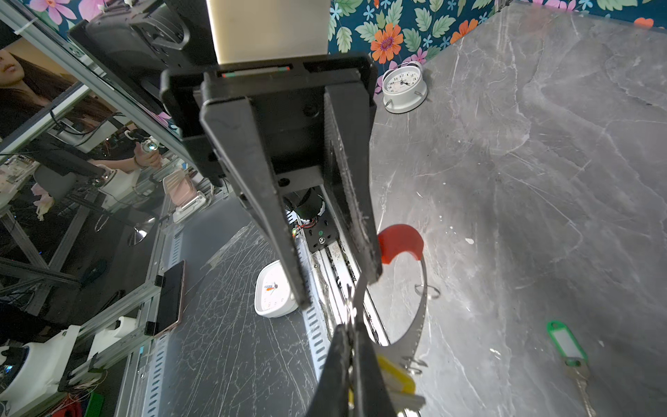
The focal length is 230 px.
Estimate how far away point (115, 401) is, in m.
0.509
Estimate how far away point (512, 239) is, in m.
0.364
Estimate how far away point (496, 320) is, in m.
0.321
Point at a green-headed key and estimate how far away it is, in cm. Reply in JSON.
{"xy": [568, 346], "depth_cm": 28.2}
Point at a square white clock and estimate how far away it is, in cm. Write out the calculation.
Pixel: (272, 292)
Edges: (261, 270), (280, 316)
Span in pixels = sqrt((280 - 261)^2 + (316 - 270)^2) = 50 px
True span ≈ 9.3 cm
Distance = focal length * true span / span in pixels = 230 * 9.3 / 50 = 42.8 cm
